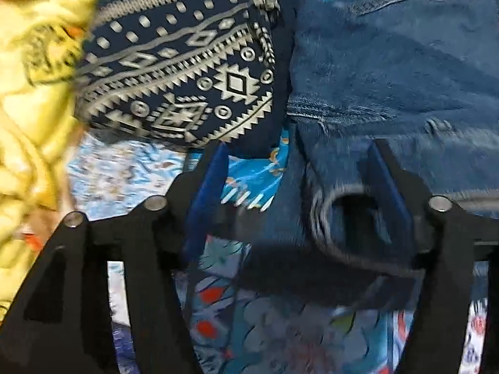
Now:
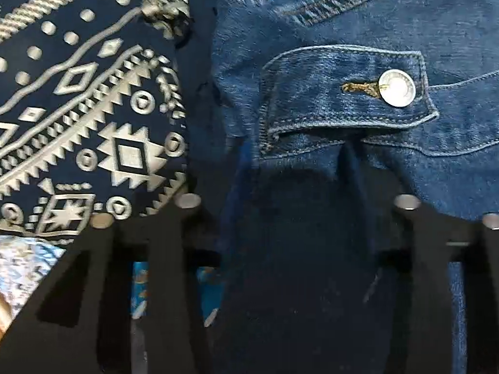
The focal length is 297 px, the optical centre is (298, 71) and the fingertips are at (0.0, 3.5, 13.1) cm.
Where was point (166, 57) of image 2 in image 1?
[266, 29]
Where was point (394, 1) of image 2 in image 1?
[402, 6]
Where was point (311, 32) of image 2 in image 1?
[352, 18]
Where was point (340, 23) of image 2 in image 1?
[370, 17]
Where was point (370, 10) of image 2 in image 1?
[388, 11]
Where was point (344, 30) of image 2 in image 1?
[372, 21]
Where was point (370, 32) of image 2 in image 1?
[388, 24]
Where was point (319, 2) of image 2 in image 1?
[358, 5]
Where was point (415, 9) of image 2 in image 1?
[416, 12]
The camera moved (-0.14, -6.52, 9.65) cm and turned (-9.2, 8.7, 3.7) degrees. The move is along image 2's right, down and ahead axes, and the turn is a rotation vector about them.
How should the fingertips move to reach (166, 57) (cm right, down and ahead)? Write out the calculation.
Same point in image 1: (266, 29)
Lens distortion: small
With the camera's turn undone = (266, 29) rotated by (9.2, -8.7, -3.7) degrees = (213, -19)
Shift in y = -19 - 57 = -76 px
Pixels from centre = -19 - 71 = -90 px
Depth = (focal length * move down - pixels from centre * move ahead) / shift = (297 * (-6.52) - (-90) * 9.65) / (-76) = (-1936.44 - (-868.5)) / (-76) = -1067.94 / (-76) = 14.1 cm
Right of the camera: about -6.7 cm
Down from the camera: about -0.7 cm
Offset = (right, down, depth) - fingertips = (-6.7, -0.7, 14.1) - (0.0, 3.5, 13.1) = (-6.7, -4.2, 1.0) cm
If I closed now, would that point be between the fingertips? no
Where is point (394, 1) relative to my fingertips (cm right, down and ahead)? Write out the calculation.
Same point in image 1: (402, 6)
Lens distortion: small
With the camera's turn undone = (402, 6) rotated by (9.2, -8.7, -3.7) degrees = (351, -48)
Shift in y = -48 - 1 = -49 px
Pixels from centre = -48 - 71 = -119 px
Depth = (focal length * move down - pixels from centre * move ahead) / shift = (297 * (-6.52) - (-119) * 9.65) / (-49) = (-1936.44 - (-1148.35)) / (-49) = -788.09 / (-49) = 16.1 cm
Right of the camera: about 5.5 cm
Down from the camera: about -4.1 cm
Offset = (right, down, depth) - fingertips = (5.5, -4.1, 16.1) - (0.0, 3.5, 13.1) = (5.5, -7.6, 3.0) cm
If I closed now, would that point be between the fingertips? no
